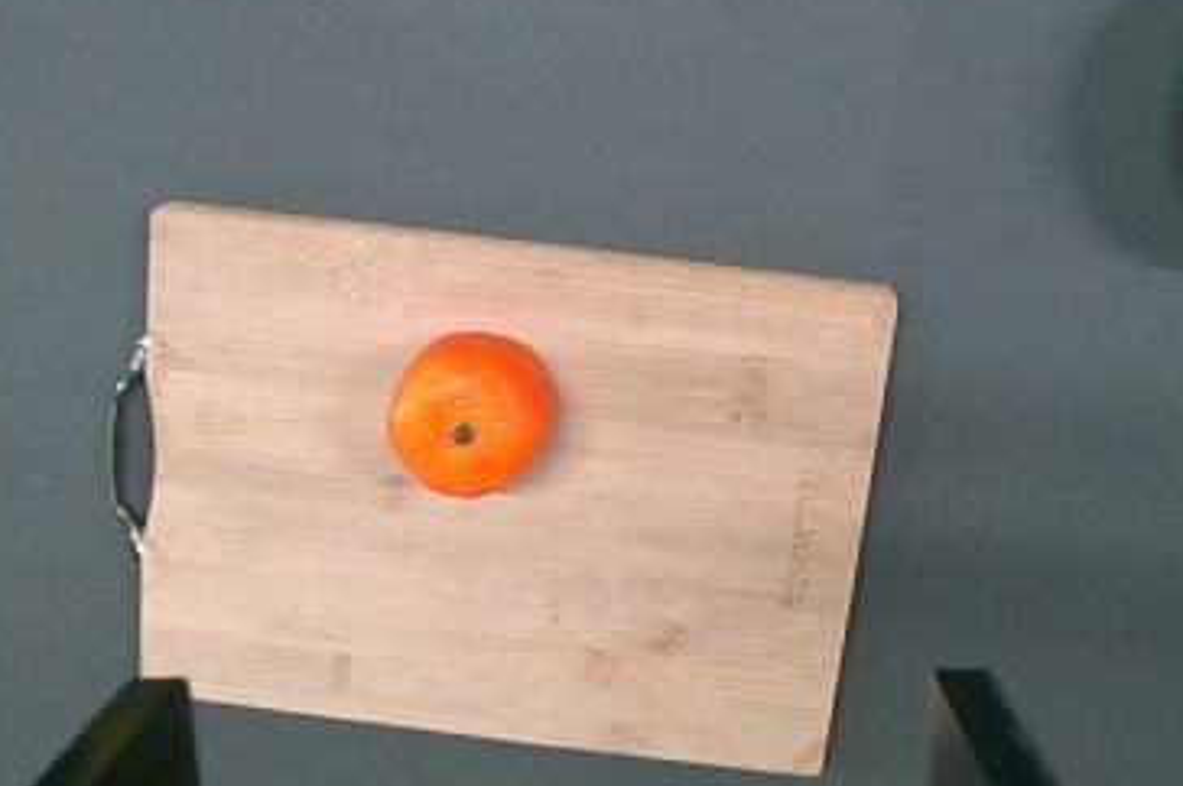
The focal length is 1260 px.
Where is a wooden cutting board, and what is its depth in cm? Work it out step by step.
Pixel: (648, 599)
Edges: (158, 447), (858, 533)
Size in pixels = √((858 − 158)² + (533 − 447)²) = 705 px
Actual size ≈ 32.2 cm
Distance = focal length × actual size ÷ size in pixels = 1260 × 32.2 ÷ 705 = 57.5 cm
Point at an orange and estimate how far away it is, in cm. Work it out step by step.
Pixel: (476, 404)
Edges: (425, 481), (519, 341)
Size in pixels = √((519 − 425)² + (481 − 341)²) = 169 px
Actual size ≈ 7.1 cm
Distance = focal length × actual size ÷ size in pixels = 1260 × 7.1 ÷ 169 = 52.9 cm
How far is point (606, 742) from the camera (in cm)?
59.7
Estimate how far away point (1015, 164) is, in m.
0.546
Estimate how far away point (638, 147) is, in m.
0.550
